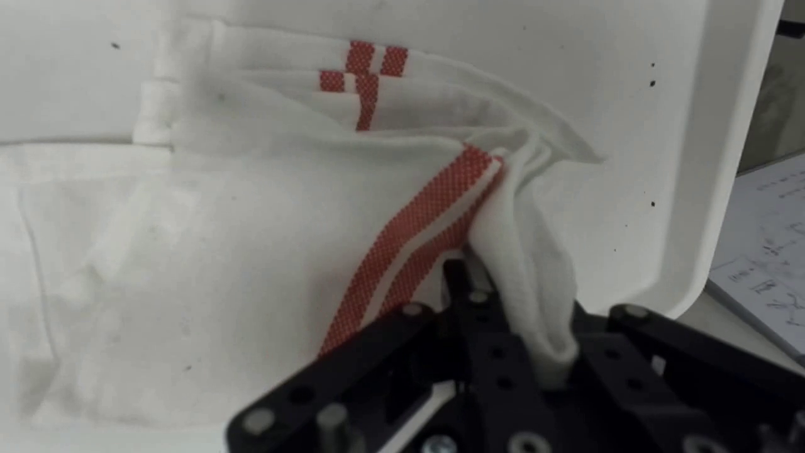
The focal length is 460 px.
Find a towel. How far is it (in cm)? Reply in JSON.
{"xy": [361, 151], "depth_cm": 16.6}
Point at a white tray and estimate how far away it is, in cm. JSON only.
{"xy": [582, 51], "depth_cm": 22.4}
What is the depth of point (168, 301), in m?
0.18
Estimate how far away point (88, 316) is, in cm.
17.7
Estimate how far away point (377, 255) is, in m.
0.17
